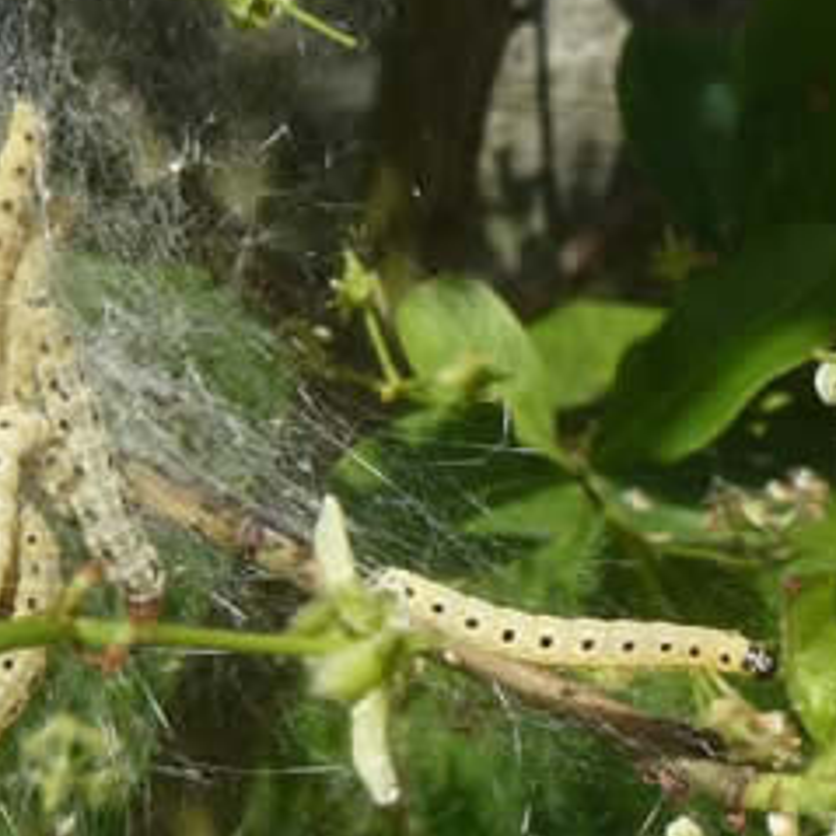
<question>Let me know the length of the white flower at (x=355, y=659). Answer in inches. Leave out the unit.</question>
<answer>0.5</answer>
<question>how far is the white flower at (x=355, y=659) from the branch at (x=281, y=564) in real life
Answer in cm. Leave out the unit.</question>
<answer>3.0</answer>
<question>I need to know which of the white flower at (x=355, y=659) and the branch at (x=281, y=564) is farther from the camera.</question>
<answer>branch</answer>
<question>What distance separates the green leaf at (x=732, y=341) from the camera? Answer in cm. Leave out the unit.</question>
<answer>18.8</answer>
